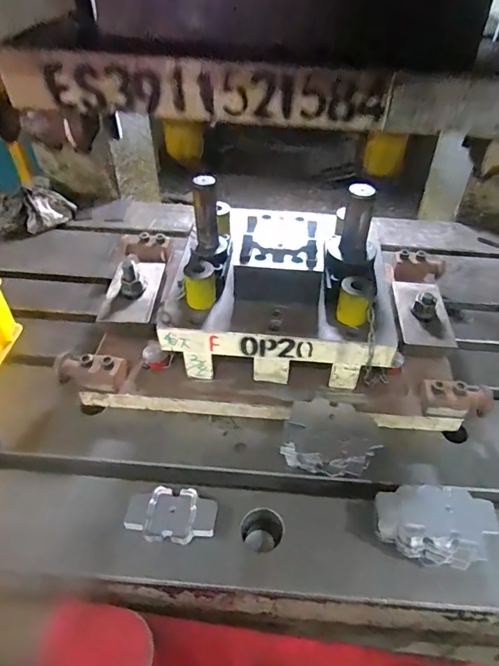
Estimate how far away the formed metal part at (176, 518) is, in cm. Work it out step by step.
Edges: (126, 510), (216, 519)
Actual size ≈ 10.8 cm
Apparent size = sqrt((216 - 126)^2 + (519 - 510)^2) = 90 px
Focal length ≈ 450 px
Depth = focal length * actual size / apparent size = 450 * 10.8 / 90 = 54.0 cm
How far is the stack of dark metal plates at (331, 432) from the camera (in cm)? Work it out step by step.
Edges: (280, 446), (383, 446)
Actual size ≈ 13.3 cm
Apparent size = 383 - 280 = 103 px
Depth = focal length * actual size / apparent size = 450 * 13.3 / 103 = 58.1 cm
